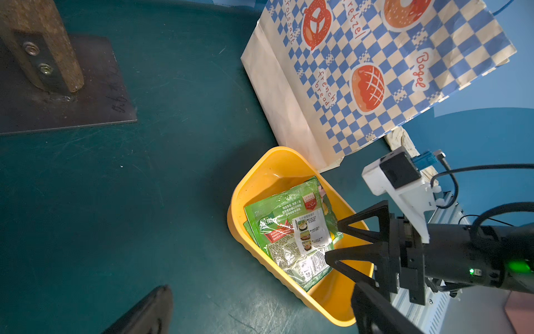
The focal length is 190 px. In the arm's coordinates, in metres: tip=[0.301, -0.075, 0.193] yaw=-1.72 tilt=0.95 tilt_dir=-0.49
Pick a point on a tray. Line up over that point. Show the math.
Tray: at (277, 165)
Going straight down, the gripper lands at: (206, 269)
Offset right in the image ≈ 0.099 m
Offset up in the image ≈ 0.152 m
Image right, in the arm's axes = (cos(yaw), sin(yaw)) = (cos(-1.72), sin(-1.72)) = (-0.149, -0.989)
Image up, in the arm's axes = (-sin(yaw), cos(yaw)) = (0.989, -0.149)
Move = offset right · image right + offset up · image up = 0.099 · (-0.149, -0.989) + 0.152 · (0.989, -0.149) = (0.136, -0.121) m
Target = tip + move = (0.301, -0.075) + (0.136, -0.121) = (0.437, -0.196) m
Distance to move = √(0.136² + (-0.121)²) = 0.182 m
Lined up before the move (within 0.02 m)? 0.182 ≥ 0.02, so no
